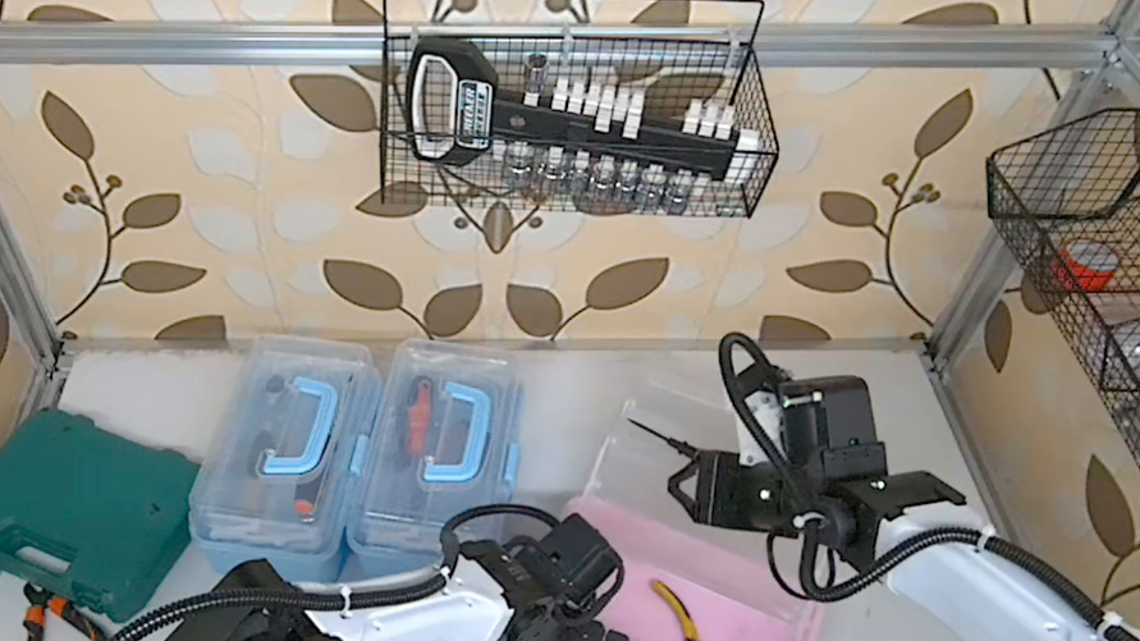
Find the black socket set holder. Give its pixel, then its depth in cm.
(457, 115), 88.0 cm
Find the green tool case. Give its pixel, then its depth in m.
(100, 514), 1.004 m
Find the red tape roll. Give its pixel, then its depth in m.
(1081, 264), 0.820 m
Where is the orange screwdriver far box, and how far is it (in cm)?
(417, 416), 105.8 cm
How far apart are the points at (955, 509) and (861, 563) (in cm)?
6.9
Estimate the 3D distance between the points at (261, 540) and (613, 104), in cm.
53.1
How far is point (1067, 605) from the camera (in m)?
0.522
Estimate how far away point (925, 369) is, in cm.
122.2
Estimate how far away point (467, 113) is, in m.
0.876
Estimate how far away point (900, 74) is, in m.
0.966
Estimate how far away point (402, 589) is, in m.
0.605
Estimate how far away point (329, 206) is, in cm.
109.9
